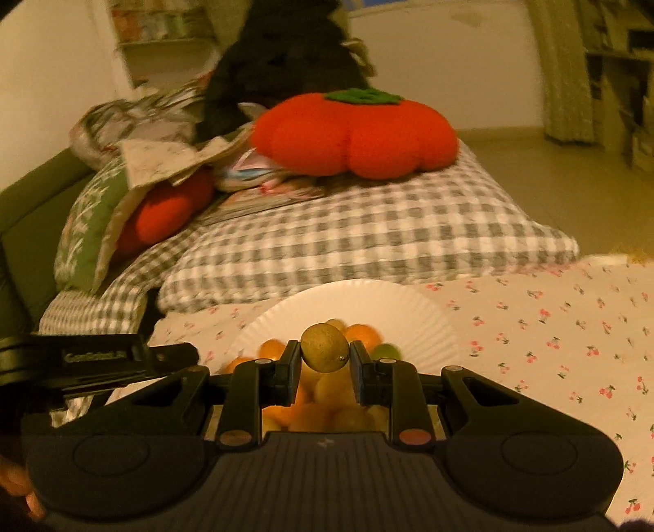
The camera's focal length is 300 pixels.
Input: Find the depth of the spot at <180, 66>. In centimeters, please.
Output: 150.4 centimeters
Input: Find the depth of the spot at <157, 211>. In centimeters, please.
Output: 54.8 centimeters
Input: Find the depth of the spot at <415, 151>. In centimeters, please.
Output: 40.2 centimeters
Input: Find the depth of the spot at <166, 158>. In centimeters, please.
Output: 53.6 centimeters
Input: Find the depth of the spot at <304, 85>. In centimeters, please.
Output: 86.0 centimeters
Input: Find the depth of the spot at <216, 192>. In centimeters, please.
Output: 68.6 centimeters
